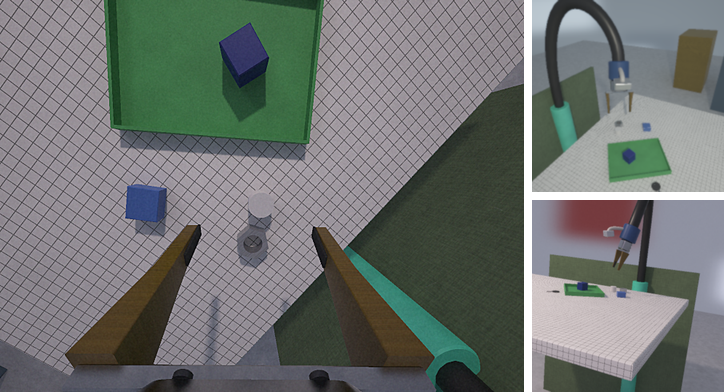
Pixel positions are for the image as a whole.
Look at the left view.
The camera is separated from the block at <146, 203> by 21 centimeters.
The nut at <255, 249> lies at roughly 24 centimeters from the camera.
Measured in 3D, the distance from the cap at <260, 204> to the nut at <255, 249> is 6 centimeters.
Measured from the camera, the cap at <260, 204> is 21 centimeters away.
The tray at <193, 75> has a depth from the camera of 21 centimeters.
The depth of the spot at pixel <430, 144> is 24 centimeters.
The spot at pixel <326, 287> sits 62 centimeters from the camera.
